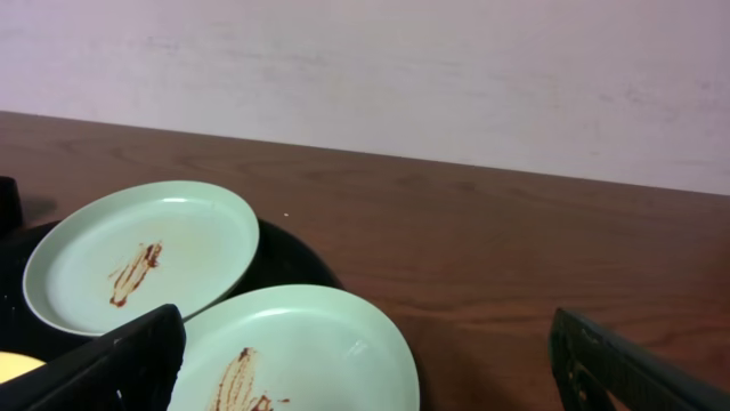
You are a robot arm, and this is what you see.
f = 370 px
hey which is further back, pixel 104,301 or pixel 261,353
Format: JSON
Answer:
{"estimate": "pixel 104,301"}
hey which is further back, pixel 432,357 or pixel 404,231
Format: JSON
Answer:
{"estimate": "pixel 404,231"}
hey which is further back, pixel 294,339 or pixel 331,283
Format: JSON
Answer:
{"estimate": "pixel 331,283"}
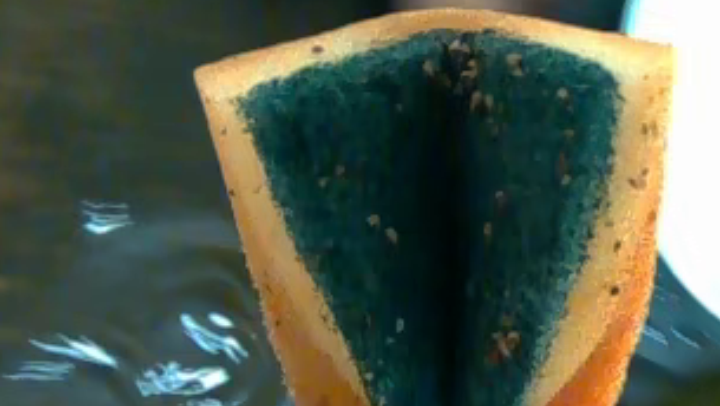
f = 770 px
hey which is further back, pixel 211,244 or pixel 402,390
Format: JSON
Answer:
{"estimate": "pixel 211,244"}
hey which is further back, pixel 159,350 or pixel 496,338
Format: JSON
Answer:
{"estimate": "pixel 159,350"}
hey which is further back, pixel 596,187 or pixel 204,367
Format: JSON
Answer:
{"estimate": "pixel 204,367"}
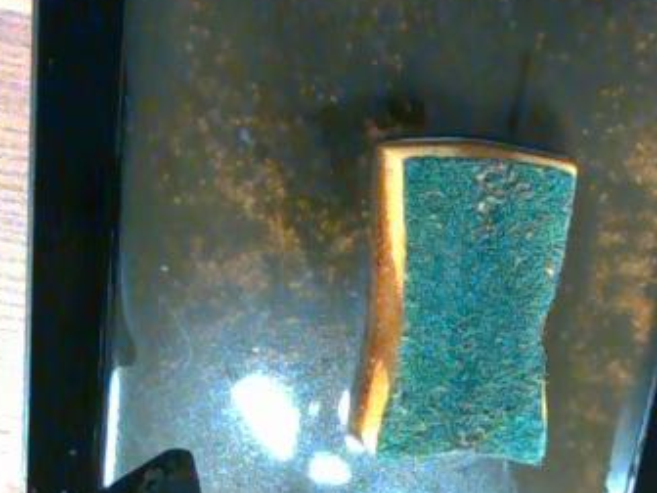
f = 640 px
hey which is further back, pixel 480,431 or pixel 339,492
Format: JSON
Answer:
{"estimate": "pixel 339,492"}
